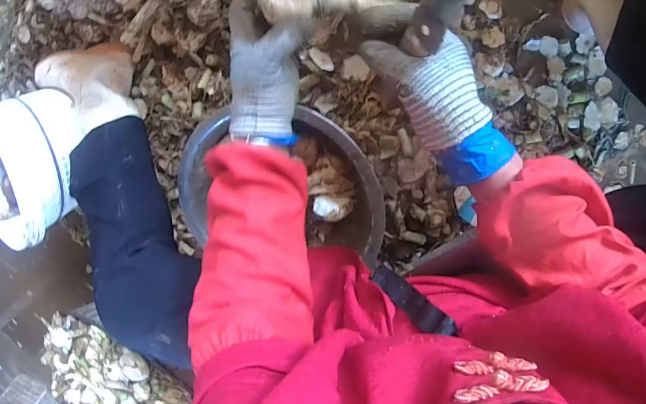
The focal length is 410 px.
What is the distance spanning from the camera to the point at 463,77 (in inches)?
11.37

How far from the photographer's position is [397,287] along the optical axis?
0.374 metres

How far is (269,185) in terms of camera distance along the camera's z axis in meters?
0.356

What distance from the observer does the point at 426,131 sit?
1.024ft

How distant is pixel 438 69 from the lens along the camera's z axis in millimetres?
286

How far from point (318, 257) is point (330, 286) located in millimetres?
79

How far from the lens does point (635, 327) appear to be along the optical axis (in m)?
0.156

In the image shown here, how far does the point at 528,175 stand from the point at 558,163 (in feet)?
0.103

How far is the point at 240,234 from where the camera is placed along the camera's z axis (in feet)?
1.142

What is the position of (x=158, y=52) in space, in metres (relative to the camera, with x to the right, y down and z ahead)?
(-0.295, -0.249, 0.635)

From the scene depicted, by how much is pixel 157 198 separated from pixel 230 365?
1.274 ft

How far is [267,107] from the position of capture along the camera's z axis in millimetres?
361

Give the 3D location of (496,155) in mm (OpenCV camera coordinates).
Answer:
(136, -34, 297)

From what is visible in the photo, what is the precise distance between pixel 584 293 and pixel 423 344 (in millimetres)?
111

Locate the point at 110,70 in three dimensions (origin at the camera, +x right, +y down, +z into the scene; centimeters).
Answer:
(-36.9, -20.8, 59.9)

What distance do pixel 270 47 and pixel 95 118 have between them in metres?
0.425

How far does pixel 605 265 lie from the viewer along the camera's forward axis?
253 millimetres
